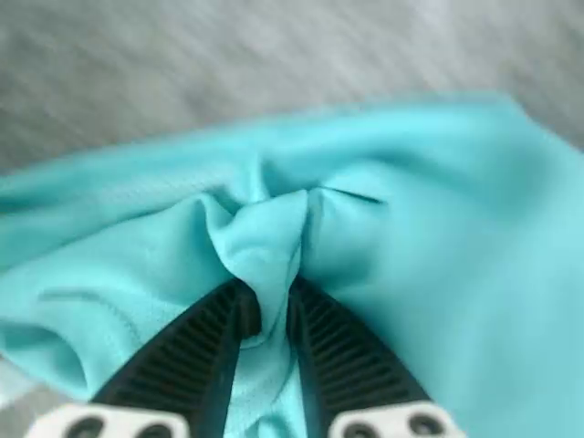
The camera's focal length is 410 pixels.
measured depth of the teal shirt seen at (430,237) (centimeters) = 11.6
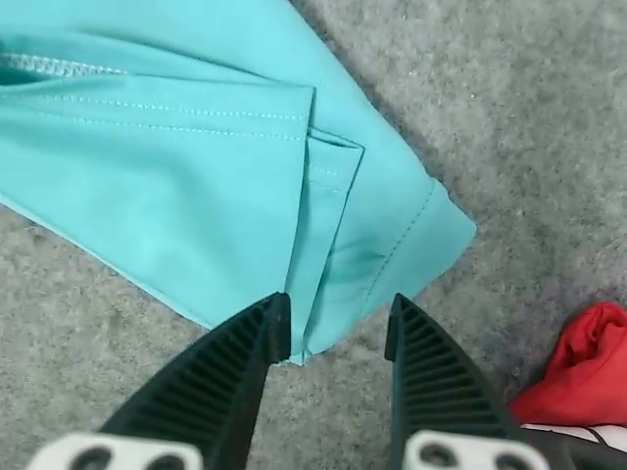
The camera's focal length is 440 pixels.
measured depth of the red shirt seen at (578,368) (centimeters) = 19.3
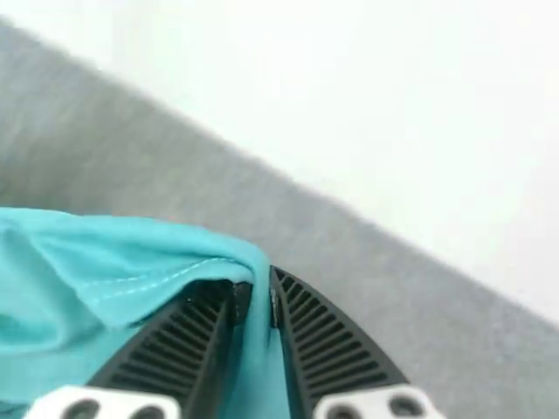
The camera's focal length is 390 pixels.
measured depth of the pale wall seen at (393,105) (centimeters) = 32.7
